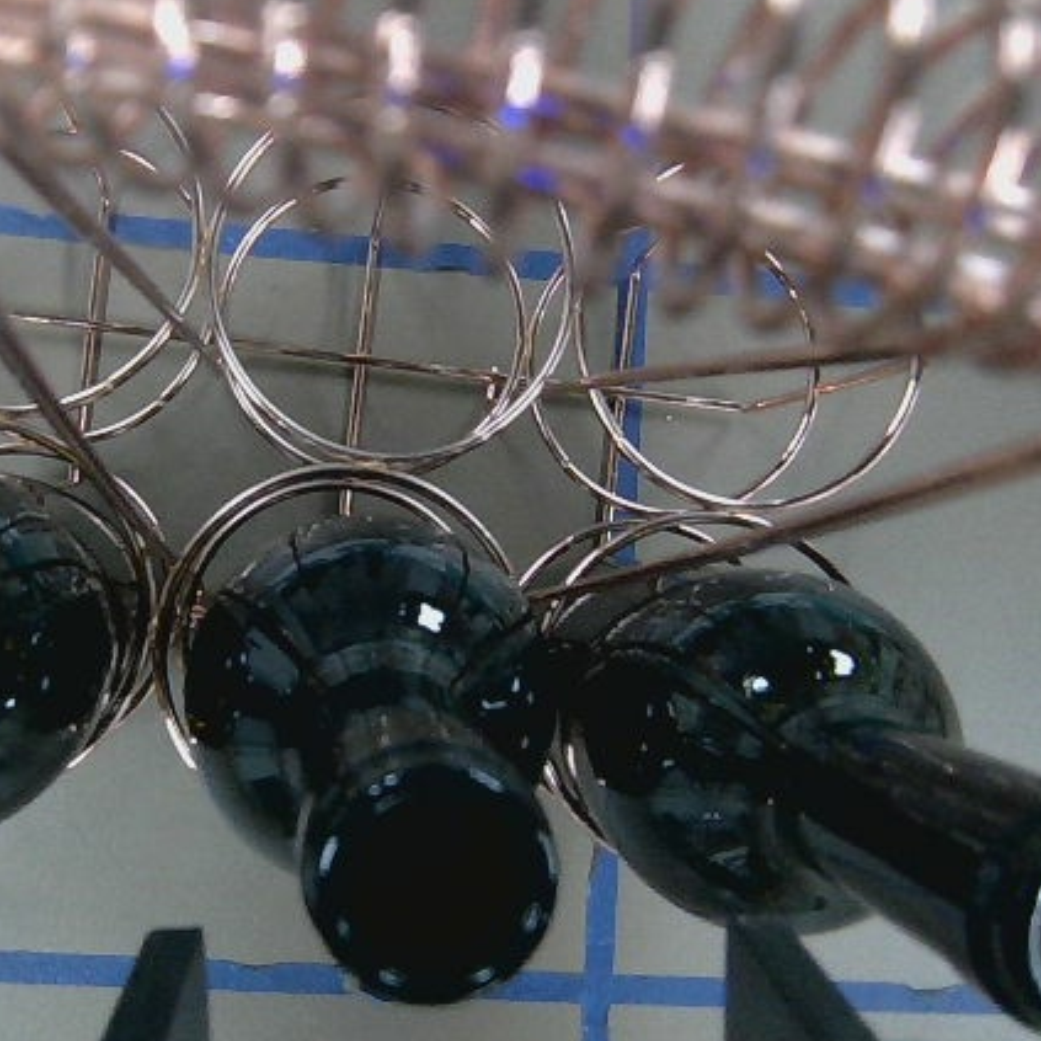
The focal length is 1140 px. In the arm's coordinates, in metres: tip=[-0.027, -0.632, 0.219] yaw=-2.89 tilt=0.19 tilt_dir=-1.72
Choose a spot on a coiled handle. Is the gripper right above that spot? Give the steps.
Coiled handle: at (569, 134)
Spot straight below the gripper: (368, 785)
Offset right in the image ≈ -0.006 m (measured parallel to the ground, though from here the point appears right of the landing spot)
Offset up in the image ≈ 0.076 m
Image right, in the arm's axes = (cos(yaw), sin(yaw)) = (cos(-2.89), sin(-2.89)) = (-0.969, -0.249)
Image up, in the arm's axes = (-sin(yaw), cos(yaw)) = (0.249, -0.969)
Move = offset right × image right + offset up × image up = -0.006 × (-0.969, -0.249) + 0.076 × (0.249, -0.969) = (0.025, -0.072) m
New position = tip + move = (-0.027, -0.632) + (0.025, -0.072) = (-0.002, -0.704) m
Length of the move = √(0.025² + (-0.072)²) = 0.076 m
Lined up (within 0.02 m)? 0.076 ≥ 0.02, so no
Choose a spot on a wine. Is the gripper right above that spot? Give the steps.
Wine: at (409, 776)
Spot straight below the gripper: (368, 785)
Offset right in the image ≈ -0.010 m (measured parallel to the ground, though from here the point appears right of the landing spot)
Offset up in the image ≈ 0.033 m
Image right, in the arm's axes = (cos(yaw), sin(yaw)) = (cos(-2.89), sin(-2.89)) = (-0.969, -0.249)
Image up, in the arm's axes = (-sin(yaw), cos(yaw)) = (0.249, -0.969)
Move = offset right × image right + offset up × image up = -0.010 × (-0.969, -0.249) + 0.033 × (0.249, -0.969) = (0.018, -0.029) m
New position = tip + move = (-0.027, -0.632) + (0.018, -0.029) = (-0.009, -0.661) m
Length of the move = √(0.018² + (-0.029)²) = 0.034 m
Lined up (within 0.02 m)? 0.034 ≥ 0.02, so no
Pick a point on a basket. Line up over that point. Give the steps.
Basket: at (350, 331)
Spot straight below the gripper: (368, 785)
Offset right in the image ≈ -0.004 m
Offset up in the image ≈ 0.150 m
Image right, in the arm's axes = (cos(yaw), sin(yaw)) = (cos(-2.89), sin(-2.89)) = (-0.969, -0.249)
Image up, in the arm's axes = (-sin(yaw), cos(yaw)) = (0.249, -0.969)
Move = offset right × image right + offset up × image up = -0.004 × (-0.969, -0.249) + 0.150 × (0.249, -0.969) = (0.041, -0.144) m
New position = tip + move = (-0.027, -0.632) + (0.041, -0.144) = (0.014, -0.776) m
Length of the move = √(0.041² + (-0.144)²) = 0.150 m
Lined up before moving (within 0.02 m)? 0.150 ≥ 0.02, so no
